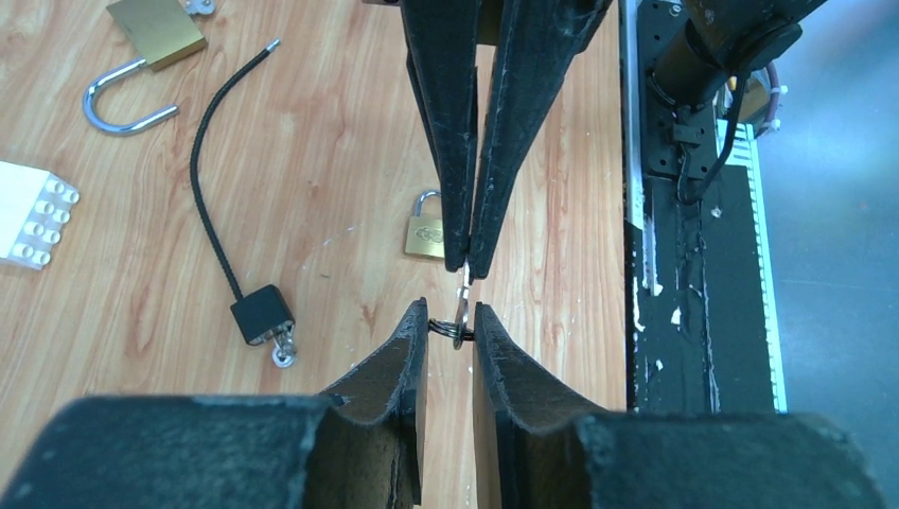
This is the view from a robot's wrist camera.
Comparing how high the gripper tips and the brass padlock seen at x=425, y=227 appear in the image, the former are lower.
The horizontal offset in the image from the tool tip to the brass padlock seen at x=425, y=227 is 2.5 centimeters to the left.
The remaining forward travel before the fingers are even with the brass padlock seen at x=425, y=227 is 16.8 centimeters.
